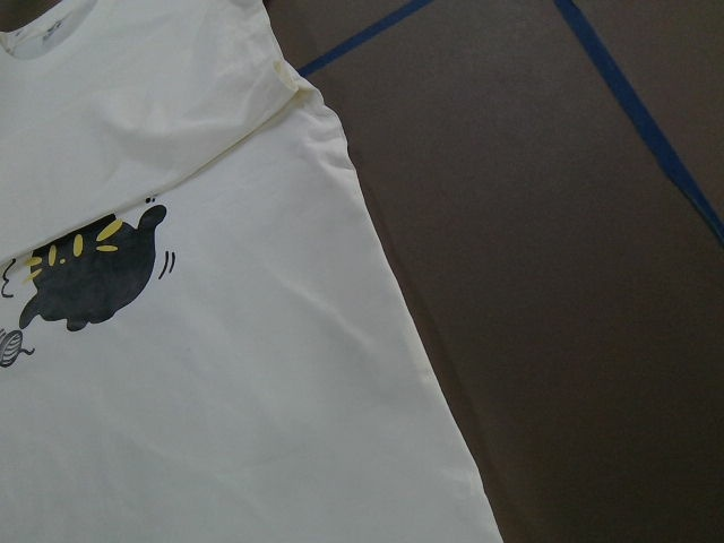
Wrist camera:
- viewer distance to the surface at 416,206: 0.32 m.
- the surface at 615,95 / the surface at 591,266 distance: 0.10 m.
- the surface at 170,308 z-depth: 0.37 m.
